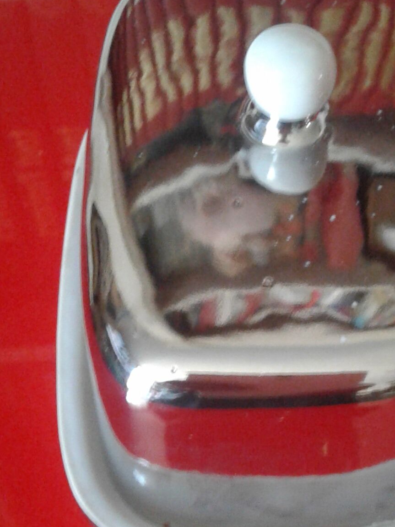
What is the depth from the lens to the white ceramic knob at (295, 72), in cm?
21.3
